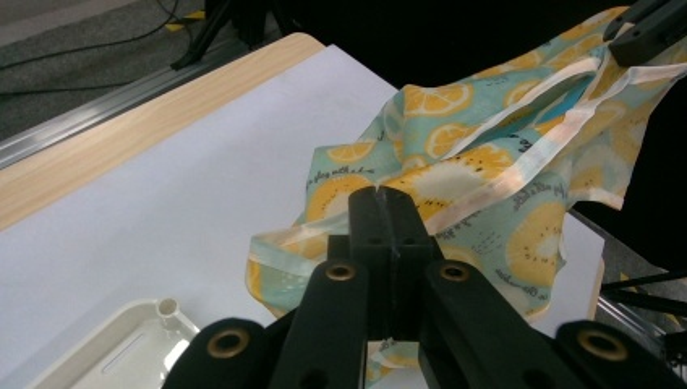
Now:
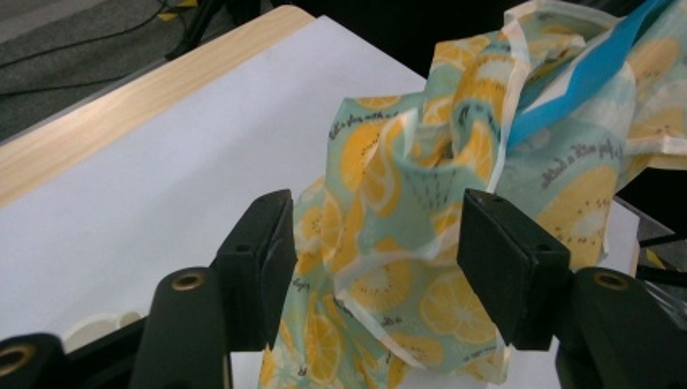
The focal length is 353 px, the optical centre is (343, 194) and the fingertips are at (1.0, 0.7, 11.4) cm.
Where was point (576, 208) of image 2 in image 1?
[539, 231]
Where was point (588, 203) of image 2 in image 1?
[548, 229]
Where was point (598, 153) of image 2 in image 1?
[553, 191]
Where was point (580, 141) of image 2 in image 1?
[540, 181]
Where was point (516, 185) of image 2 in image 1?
[494, 204]
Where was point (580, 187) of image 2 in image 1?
[541, 214]
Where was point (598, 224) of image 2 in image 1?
[555, 247]
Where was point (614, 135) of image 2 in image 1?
[564, 181]
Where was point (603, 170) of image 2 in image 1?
[557, 205]
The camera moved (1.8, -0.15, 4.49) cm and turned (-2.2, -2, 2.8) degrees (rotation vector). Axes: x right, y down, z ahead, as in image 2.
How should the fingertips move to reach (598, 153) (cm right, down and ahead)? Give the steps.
Same point in image 1: (553, 191)
Lens distortion: small
Corrected for the turn = (553, 191) rotated by (2.2, 2, -2.8) degrees = (570, 166)
Parallax in x = 570 − 598 = -28 px
Pixels from centre = 570 − 343 = 227 px
Depth = (focal length × move right − pixels from centre × move ahead) / parallax = (353 × 1.8 − 227 × 4.49) / (-28) = (635.4 − 1019.23) / (-28) = -383.83 / (-28) = 13.7 cm
Right of the camera ≈ 10.0 cm
Down from the camera ≈ -1.7 cm
Offset = (right, down, depth) − fingertips = (10.0, -1.7, 13.7) − (1.0, 0.7, 11.4) = (9.0, -2.4, 2.3) cm
If I closed now, would that point be between the fingertips? no
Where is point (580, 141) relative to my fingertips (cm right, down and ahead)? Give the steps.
Same point in image 1: (540, 181)
Lens distortion: small
Corrected for the turn = (540, 181) rotated by (2.2, 2, -2.8) degrees = (556, 157)
Parallax in x = 556 − 580 = -24 px
Pixels from centre = 556 − 343 = 213 px
Depth = (focal length × move right − pixels from centre × move ahead) / parallax = (353 × 1.8 − 213 × 4.49) / (-24) = (635.4 − 956.37) / (-24) = -320.97 / (-24) = 13.4 cm
Right of the camera = (x − centre x) × depth / focal length = (580 − 343) × 13.4 / 353 = 9.0 cm
Down from the camera = (y − centre y) × depth / focal length = (141 − 194) × 13.4 / 353 = -2.0 cm
Offset = (right, down, depth) − fingertips = (9.0, -2.0, 13.4) − (1.0, 0.7, 11.4) = (8.0, -2.7, 2.0) cm
If I closed now, would that point be between the fingertips? no
